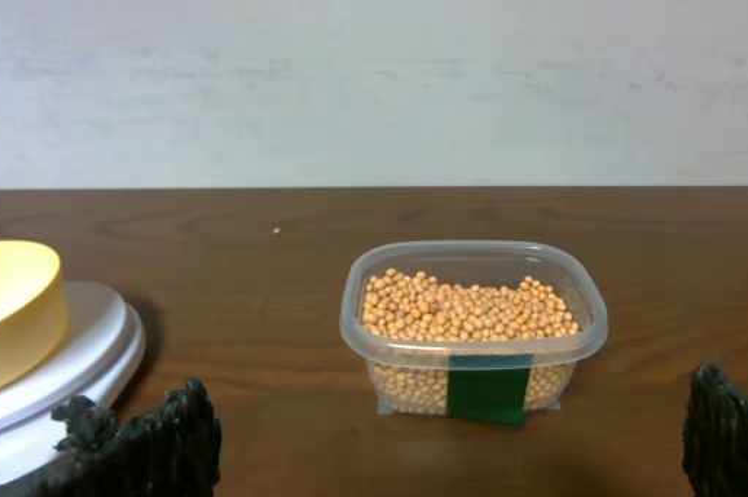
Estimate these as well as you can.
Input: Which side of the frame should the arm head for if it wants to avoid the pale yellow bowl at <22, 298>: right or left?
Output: right
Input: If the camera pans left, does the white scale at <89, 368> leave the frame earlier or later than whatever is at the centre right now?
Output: later
